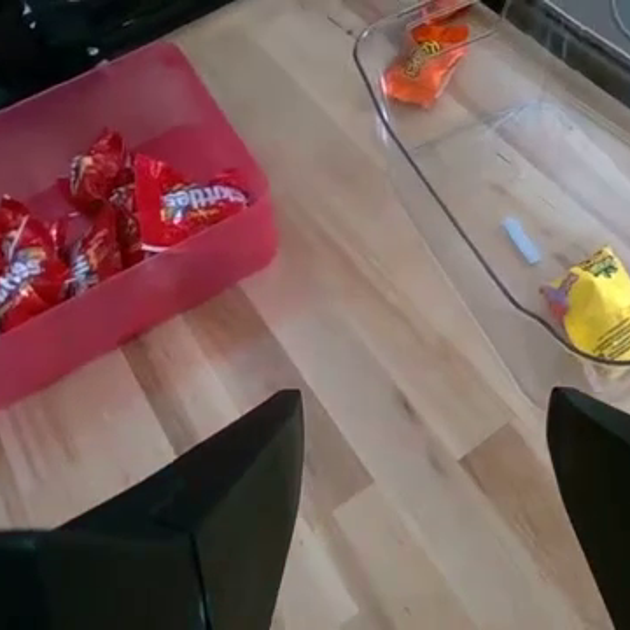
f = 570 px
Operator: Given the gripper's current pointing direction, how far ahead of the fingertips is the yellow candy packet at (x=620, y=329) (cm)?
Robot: 20.1 cm.
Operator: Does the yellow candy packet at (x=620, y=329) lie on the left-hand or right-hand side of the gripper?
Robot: right
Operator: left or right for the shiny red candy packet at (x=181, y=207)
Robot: Left for the shiny red candy packet at (x=181, y=207).
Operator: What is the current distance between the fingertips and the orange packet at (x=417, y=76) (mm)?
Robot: roughly 398 mm
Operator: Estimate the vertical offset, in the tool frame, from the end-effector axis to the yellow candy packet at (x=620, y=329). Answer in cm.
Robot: Move 6.5 cm down.
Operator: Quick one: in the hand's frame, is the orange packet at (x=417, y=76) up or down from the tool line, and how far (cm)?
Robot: Shift 7.5 cm up.
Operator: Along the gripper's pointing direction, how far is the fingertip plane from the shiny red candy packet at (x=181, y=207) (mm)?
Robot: Roughly 294 mm ahead of the tips.
